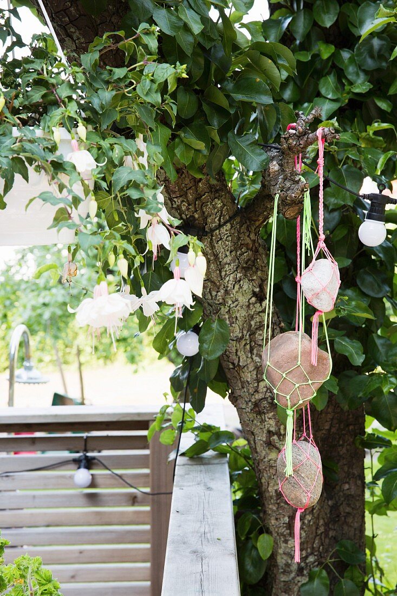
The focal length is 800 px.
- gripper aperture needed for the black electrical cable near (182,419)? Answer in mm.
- About 8 millimetres across.
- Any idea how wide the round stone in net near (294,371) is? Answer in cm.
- Close to 11.6 centimetres.
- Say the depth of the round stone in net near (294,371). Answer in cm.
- Approximately 121.7 centimetres.
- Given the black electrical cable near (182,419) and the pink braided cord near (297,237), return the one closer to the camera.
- The pink braided cord is nearer.
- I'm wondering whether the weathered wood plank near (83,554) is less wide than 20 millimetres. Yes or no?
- no
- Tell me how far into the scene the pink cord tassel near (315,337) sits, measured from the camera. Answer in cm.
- 121.5 centimetres or so.
